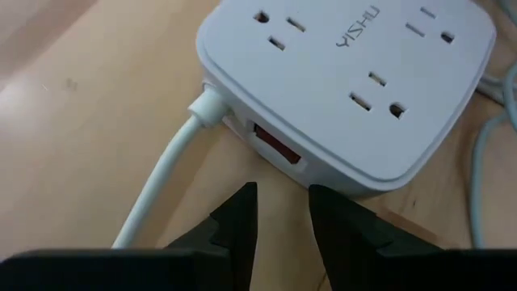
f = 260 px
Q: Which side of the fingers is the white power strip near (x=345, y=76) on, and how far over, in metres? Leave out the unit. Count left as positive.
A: -0.019
